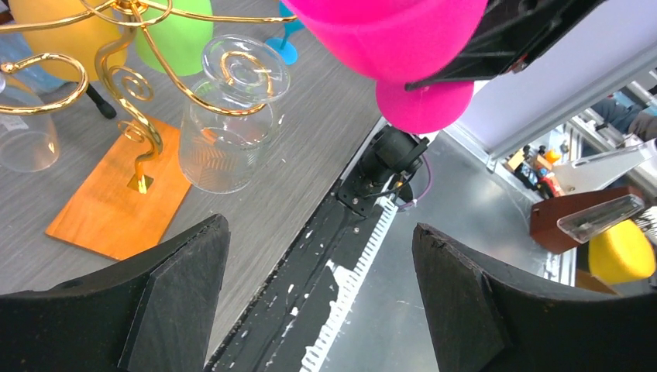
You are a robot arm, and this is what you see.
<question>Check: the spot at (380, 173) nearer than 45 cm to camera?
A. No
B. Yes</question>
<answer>A</answer>
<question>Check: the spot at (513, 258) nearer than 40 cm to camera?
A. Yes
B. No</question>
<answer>B</answer>
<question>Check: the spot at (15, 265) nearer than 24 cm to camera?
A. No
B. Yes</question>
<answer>A</answer>
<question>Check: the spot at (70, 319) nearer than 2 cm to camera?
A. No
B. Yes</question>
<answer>A</answer>
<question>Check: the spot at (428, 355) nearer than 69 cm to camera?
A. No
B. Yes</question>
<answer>B</answer>
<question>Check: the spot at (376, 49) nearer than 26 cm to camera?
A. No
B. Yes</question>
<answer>B</answer>
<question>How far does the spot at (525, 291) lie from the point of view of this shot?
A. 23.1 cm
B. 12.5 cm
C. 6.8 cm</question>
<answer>C</answer>
